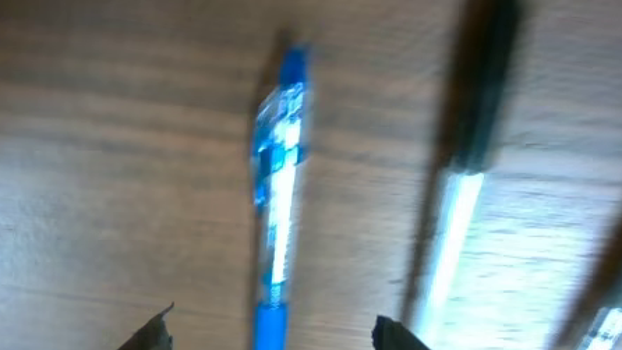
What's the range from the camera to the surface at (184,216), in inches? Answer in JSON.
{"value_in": 6.2}
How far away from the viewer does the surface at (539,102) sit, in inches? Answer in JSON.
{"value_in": 5.5}
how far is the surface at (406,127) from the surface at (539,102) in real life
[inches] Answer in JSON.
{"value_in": 1.5}
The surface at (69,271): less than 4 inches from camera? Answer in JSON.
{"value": false}
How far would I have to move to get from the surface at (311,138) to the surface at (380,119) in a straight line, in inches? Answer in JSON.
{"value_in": 0.9}
